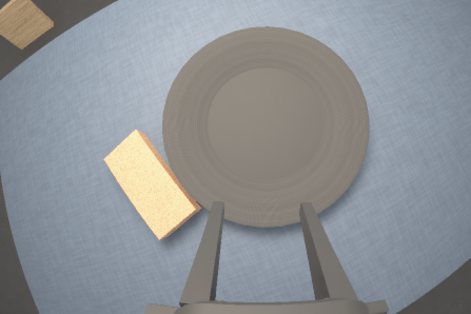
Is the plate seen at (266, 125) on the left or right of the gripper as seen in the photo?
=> I'd say right.
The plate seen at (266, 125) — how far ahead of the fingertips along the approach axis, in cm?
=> It's 19.5 centimetres.
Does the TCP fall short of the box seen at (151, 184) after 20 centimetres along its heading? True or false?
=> False.
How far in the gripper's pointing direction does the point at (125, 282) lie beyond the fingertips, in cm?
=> 8.0 centimetres forward.
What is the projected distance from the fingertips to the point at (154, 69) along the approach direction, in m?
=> 0.258 metres more.
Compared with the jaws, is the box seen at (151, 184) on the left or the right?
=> That's left.
